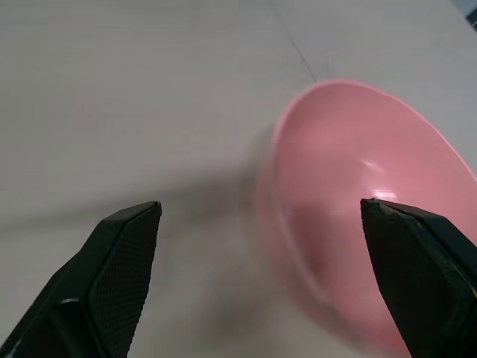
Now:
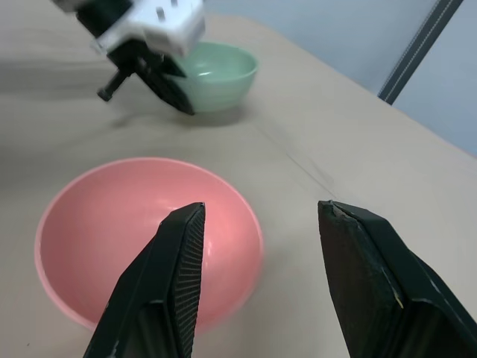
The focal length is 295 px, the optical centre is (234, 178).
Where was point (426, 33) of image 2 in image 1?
out of view
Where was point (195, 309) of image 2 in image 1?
on the gripper
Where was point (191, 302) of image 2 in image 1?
on the gripper
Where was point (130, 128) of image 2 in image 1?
out of view
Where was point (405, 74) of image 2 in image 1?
out of view
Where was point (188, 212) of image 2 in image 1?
on the gripper
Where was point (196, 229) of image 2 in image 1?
on the gripper
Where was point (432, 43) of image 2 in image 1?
out of view
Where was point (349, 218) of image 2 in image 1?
on the gripper
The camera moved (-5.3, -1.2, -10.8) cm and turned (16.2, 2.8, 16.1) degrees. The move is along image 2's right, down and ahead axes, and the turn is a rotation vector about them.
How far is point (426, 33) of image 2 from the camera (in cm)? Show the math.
Same point in image 1: out of view, so can't triangulate
Depth by eye ≈ 80.0 cm
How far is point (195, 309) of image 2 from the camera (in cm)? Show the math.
Same point in image 1: it moves with the camera, so can't triangulate
Depth by eye ≈ 7.8 cm
